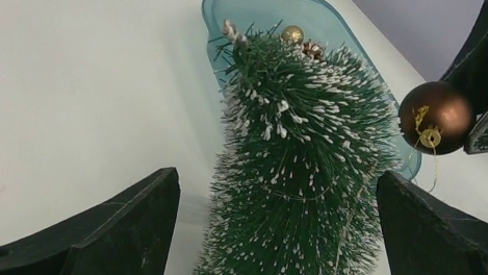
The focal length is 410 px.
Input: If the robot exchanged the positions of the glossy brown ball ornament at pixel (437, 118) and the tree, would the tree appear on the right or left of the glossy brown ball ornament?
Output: right
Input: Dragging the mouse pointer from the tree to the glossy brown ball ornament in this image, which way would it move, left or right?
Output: right
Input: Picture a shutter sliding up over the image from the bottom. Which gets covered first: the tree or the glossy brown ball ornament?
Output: the tree
